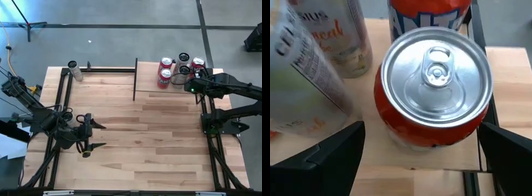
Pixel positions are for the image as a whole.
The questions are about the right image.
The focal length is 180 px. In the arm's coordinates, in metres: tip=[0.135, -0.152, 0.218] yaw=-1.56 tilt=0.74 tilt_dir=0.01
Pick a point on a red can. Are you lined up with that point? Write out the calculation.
Red can: pixel (435, 86)
Going straight down, the gripper lands at: (426, 128)
Gap right in the picture ≈ 0.002 m
Gap up in the picture ≈ 0.016 m
Picture right, in the arm's axes = (cos(yaw), sin(yaw)) = (cos(-1.56), sin(-1.56)) = (0.011, -1.000)
Picture up, in the arm's axes = (-sin(yaw), cos(yaw)) = (1.000, 0.011)
Move = gap right · picture right + gap up · picture up = 0.002 · (0.011, -1.000) + 0.016 · (1.000, 0.011) = (0.016, -0.002) m
New position = tip + move = (0.135, -0.152) + (0.016, -0.002) = (0.151, -0.154) m
Distance to move = √(0.016² + (-0.002)²) = 0.016 m
Lined up (within 0.02 m)? 0.016 < 0.02, so yes
